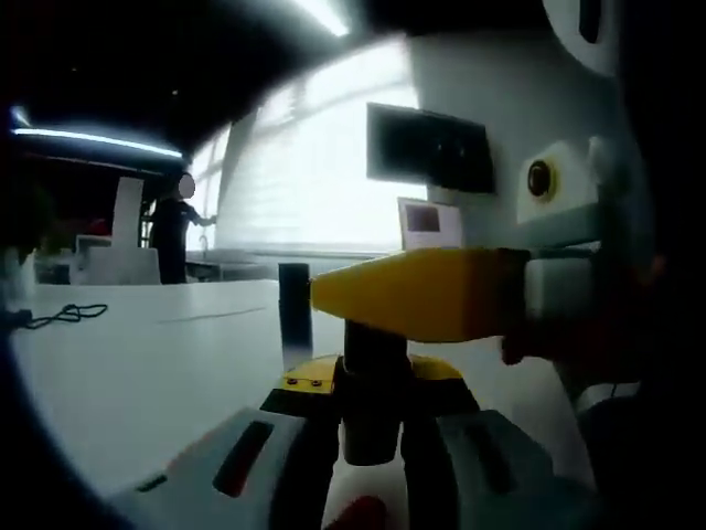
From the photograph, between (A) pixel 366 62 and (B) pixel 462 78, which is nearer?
(B) pixel 462 78

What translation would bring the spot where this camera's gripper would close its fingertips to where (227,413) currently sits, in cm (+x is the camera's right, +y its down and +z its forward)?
(-12.7, 10.1, 3.8)

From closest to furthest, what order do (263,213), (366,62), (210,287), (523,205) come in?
(523,205) → (210,287) → (366,62) → (263,213)

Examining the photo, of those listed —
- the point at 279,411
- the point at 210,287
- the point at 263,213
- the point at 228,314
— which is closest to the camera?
the point at 279,411

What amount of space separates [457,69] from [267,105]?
1.95m

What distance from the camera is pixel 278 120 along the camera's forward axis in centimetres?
187.6

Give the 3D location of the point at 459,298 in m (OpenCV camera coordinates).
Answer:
(0.027, 0.011, 0.060)

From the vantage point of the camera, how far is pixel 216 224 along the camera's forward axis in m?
2.40

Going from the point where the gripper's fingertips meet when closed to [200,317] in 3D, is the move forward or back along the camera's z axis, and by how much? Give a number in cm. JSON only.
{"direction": "forward", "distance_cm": 28.9}

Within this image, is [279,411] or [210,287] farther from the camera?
[210,287]

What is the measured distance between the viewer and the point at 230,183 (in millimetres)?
2265

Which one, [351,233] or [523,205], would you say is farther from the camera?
[351,233]

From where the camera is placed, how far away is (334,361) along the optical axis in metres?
0.10

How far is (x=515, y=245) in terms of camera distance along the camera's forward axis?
3.032 feet

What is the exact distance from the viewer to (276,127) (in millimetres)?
1882

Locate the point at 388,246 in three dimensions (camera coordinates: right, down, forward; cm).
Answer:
(15.4, -6.1, 131.6)

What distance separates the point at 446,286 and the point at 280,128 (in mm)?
2286

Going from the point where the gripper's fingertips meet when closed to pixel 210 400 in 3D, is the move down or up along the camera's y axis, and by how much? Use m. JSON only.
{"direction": "down", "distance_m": 0.101}

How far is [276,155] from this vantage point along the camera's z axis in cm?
185.0

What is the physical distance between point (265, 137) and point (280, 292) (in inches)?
90.64

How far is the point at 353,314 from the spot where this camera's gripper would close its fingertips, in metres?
0.06

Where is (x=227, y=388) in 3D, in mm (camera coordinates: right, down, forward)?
(-152, 148, 204)

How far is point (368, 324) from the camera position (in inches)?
2.93

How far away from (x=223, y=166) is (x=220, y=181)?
8.04 inches

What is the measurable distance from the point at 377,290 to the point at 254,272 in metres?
2.14

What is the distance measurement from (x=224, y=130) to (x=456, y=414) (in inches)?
140.64

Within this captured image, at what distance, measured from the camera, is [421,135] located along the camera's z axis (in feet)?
2.98
